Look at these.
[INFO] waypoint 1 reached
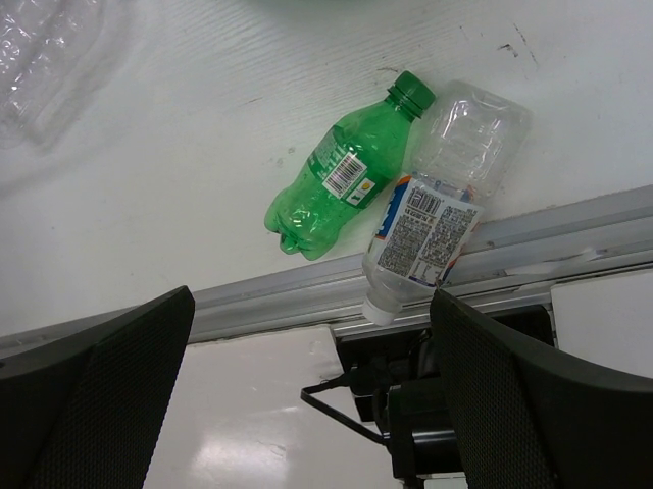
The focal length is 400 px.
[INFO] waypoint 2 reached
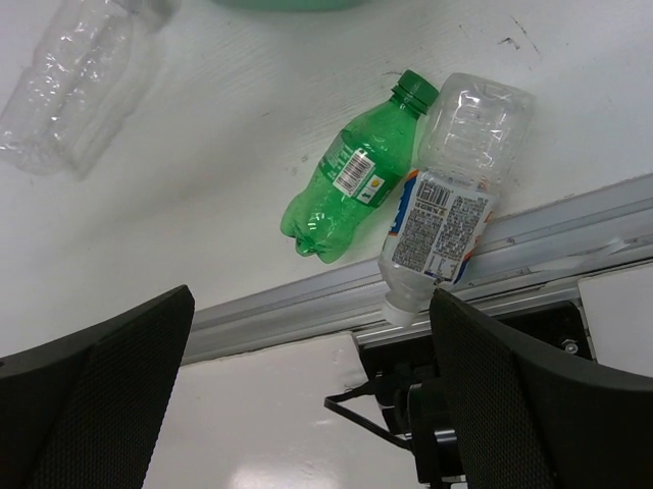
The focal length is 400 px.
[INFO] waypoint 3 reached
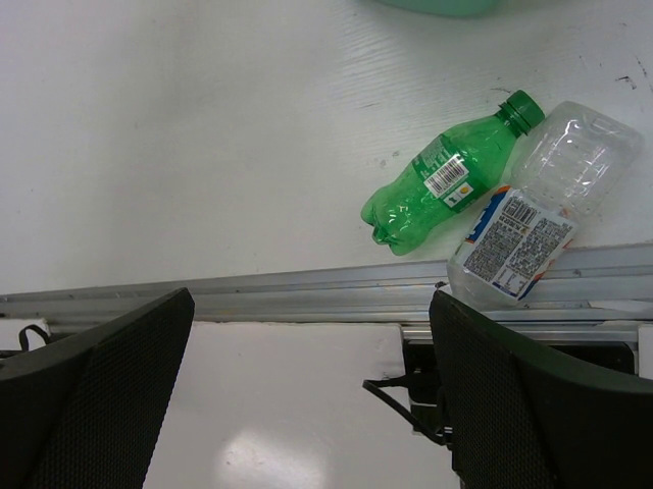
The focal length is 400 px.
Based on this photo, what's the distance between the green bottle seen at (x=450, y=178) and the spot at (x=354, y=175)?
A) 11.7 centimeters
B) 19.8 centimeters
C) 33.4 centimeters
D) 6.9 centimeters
A) 11.7 centimeters
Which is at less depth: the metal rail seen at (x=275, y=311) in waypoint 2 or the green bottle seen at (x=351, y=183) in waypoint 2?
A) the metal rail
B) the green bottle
B) the green bottle
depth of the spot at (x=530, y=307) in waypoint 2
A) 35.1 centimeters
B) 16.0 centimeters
A) 35.1 centimeters
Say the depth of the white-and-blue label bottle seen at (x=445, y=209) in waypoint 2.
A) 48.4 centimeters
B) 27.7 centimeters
B) 27.7 centimeters
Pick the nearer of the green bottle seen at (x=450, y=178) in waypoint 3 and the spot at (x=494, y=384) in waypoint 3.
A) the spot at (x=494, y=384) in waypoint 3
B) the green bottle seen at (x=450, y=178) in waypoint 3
A) the spot at (x=494, y=384) in waypoint 3
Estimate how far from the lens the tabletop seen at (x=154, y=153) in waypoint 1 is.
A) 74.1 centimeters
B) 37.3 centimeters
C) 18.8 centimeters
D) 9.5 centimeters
B) 37.3 centimeters
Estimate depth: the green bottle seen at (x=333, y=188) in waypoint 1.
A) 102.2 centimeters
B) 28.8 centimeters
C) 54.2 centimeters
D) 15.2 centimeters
B) 28.8 centimeters
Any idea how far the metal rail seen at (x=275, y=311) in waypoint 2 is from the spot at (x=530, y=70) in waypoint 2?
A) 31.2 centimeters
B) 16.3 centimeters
A) 31.2 centimeters
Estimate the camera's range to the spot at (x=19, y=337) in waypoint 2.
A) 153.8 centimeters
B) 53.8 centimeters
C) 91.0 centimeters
B) 53.8 centimeters
